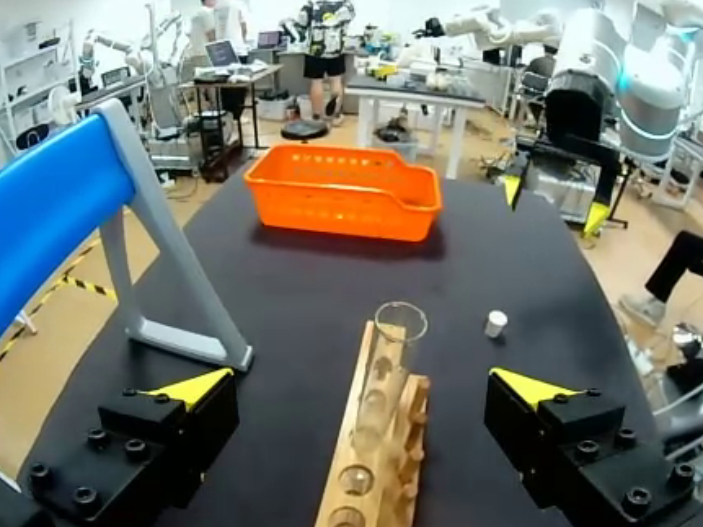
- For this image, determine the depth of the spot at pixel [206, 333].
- 0.37 m
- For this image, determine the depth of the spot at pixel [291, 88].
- 3.60 m
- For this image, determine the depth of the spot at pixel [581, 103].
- 0.27 m
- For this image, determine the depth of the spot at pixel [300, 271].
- 0.46 m
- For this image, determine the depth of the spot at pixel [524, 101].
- 3.00 m
